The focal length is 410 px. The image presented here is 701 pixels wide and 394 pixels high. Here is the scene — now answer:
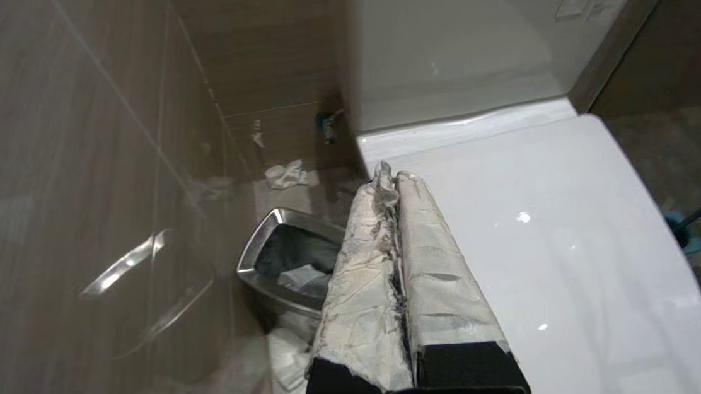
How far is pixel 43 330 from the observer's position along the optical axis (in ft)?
0.897

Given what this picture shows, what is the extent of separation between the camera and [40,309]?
0.275m

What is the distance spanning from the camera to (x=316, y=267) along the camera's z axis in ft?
2.949

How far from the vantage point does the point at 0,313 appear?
24.5cm

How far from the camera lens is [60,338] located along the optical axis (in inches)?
11.28
